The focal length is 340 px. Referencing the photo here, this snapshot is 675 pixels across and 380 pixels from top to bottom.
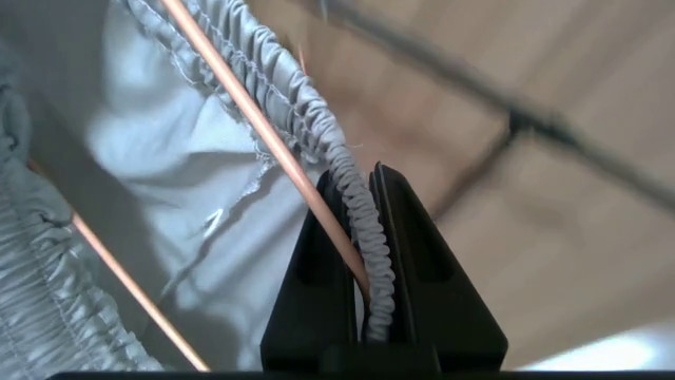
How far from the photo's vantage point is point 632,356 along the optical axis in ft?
3.225
